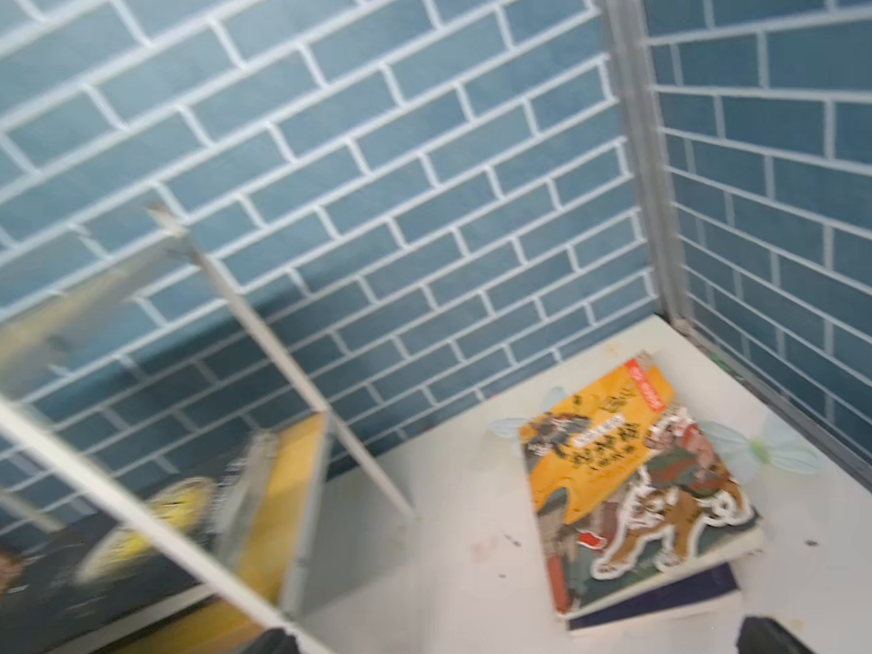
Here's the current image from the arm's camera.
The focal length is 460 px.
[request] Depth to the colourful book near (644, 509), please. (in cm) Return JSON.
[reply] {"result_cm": 39.4}
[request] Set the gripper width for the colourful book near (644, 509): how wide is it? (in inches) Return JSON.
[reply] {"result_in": 6.7}
